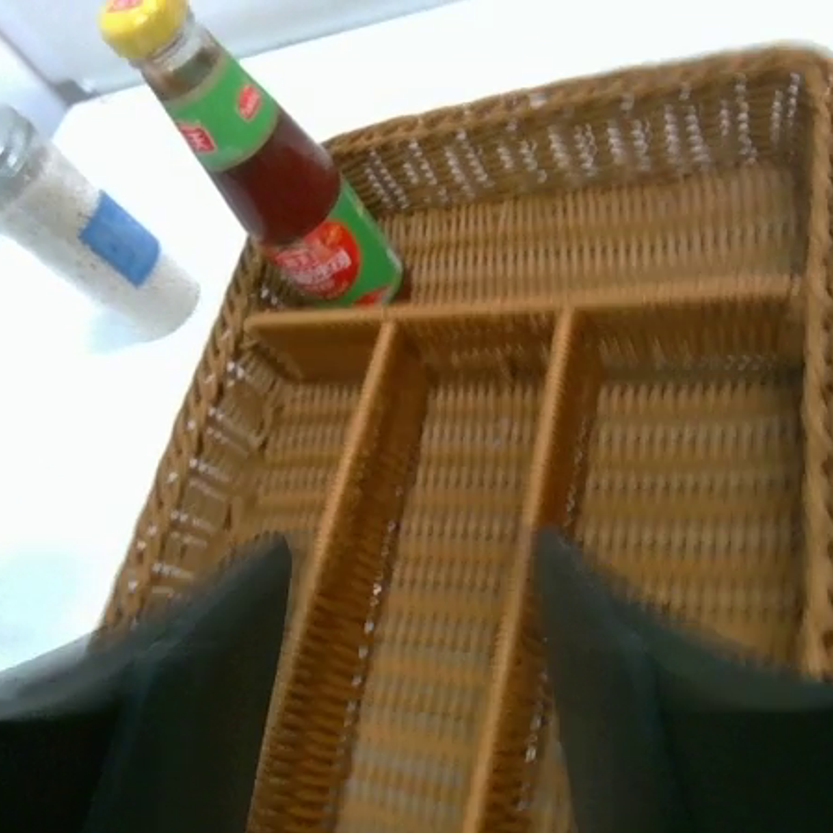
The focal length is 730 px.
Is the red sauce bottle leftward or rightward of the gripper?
left
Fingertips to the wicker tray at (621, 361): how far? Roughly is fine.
0.20 m
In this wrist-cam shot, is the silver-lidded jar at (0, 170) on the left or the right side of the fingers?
left
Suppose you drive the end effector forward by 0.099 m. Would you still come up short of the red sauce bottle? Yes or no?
yes
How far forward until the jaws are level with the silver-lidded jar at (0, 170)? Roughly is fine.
0.28 m
